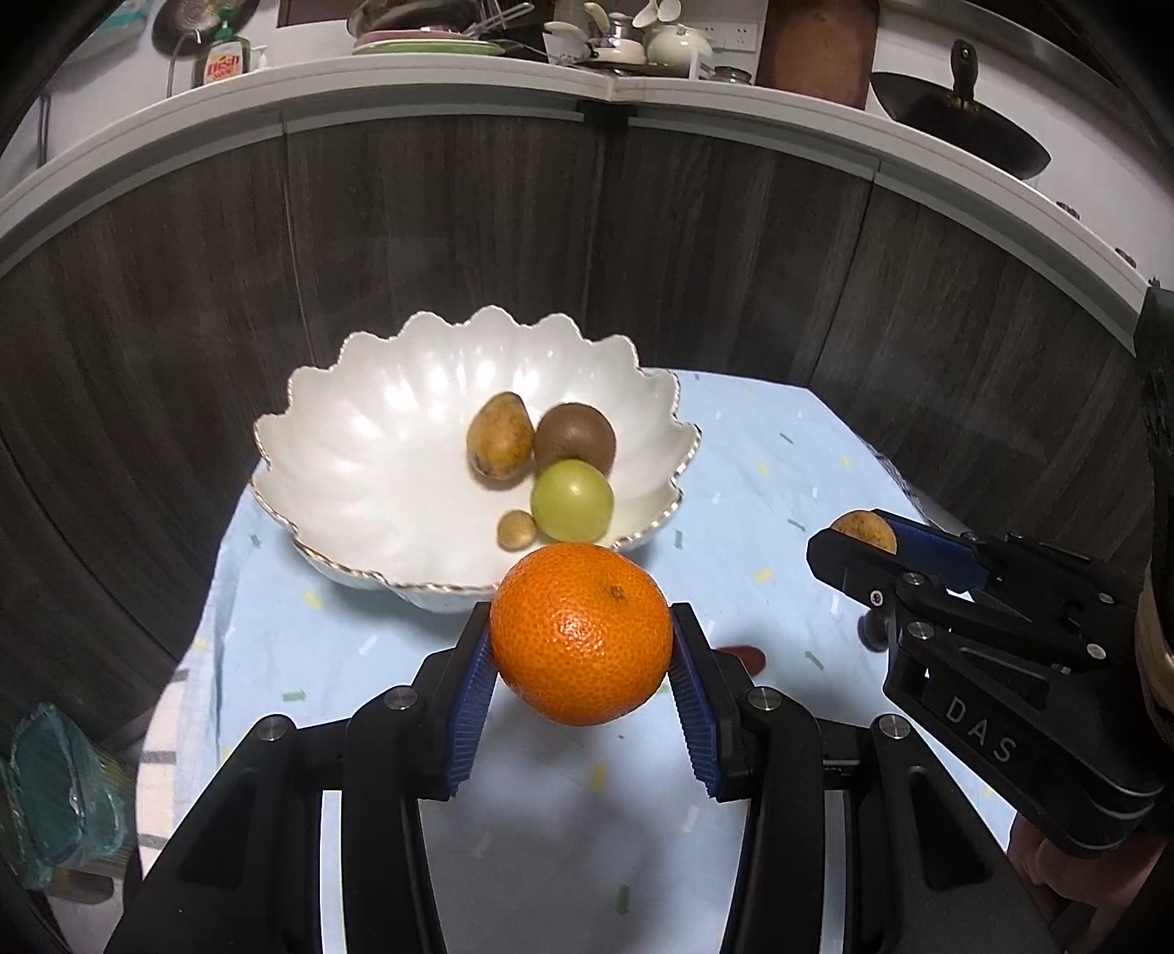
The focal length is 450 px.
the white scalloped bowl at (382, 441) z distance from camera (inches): 13
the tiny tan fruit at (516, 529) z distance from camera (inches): 10
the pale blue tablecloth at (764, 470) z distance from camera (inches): 14
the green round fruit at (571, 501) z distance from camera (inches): 10
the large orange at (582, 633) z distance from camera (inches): 4
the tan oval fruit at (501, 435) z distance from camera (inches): 11
